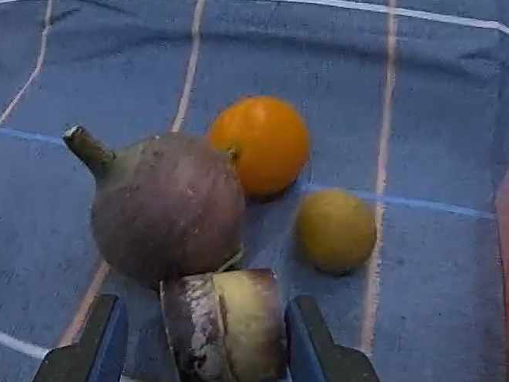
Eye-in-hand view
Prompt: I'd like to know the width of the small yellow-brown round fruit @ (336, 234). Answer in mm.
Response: 26 mm.

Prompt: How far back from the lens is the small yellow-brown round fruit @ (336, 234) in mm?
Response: 144 mm.

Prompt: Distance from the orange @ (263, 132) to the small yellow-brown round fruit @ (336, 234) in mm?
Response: 44 mm.

